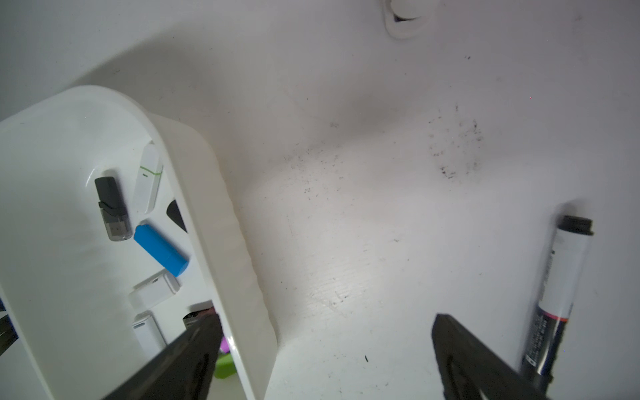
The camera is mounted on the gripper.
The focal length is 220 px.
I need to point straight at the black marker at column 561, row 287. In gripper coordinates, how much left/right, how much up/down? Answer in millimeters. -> 162 to the right, 29 down
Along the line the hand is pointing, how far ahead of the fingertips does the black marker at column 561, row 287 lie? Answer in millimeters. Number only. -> 49
